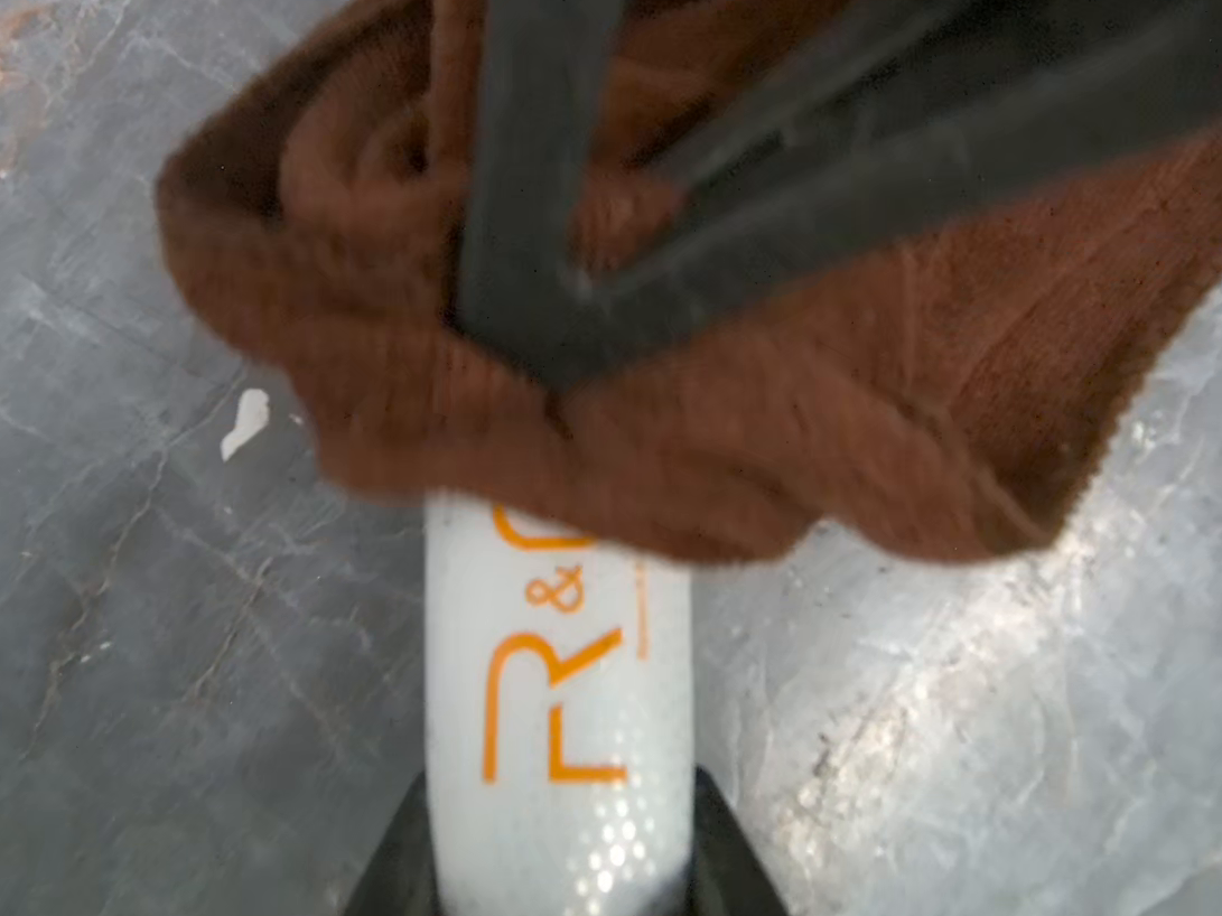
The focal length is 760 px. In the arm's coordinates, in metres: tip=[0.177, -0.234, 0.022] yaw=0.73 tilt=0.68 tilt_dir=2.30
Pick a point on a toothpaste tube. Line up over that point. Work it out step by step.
Toothpaste tube: at (559, 722)
Where the gripper would land: (559, 759)
Gap right in the picture ≈ 0.000 m
Gap up in the picture ≈ 0.013 m
Picture right, in the arm's axes = (cos(yaw), sin(yaw)) = (cos(0.73), sin(0.73)) = (0.745, 0.667)
Picture up, in the arm's axes = (-sin(yaw), cos(yaw)) = (-0.667, 0.745)
Move = gap right × picture right + gap up × picture up = 0.000 × (0.745, 0.667) + 0.013 × (-0.667, 0.745) = (-0.009, 0.010) m
Goal = tip + move = (0.177, -0.234) + (-0.009, 0.010) = (0.168, -0.224) m
Length of the move = √((-0.009)² + 0.010²) = 0.013 m
Lined up before the move (within 0.02 m)? 0.013 < 0.02, so yes
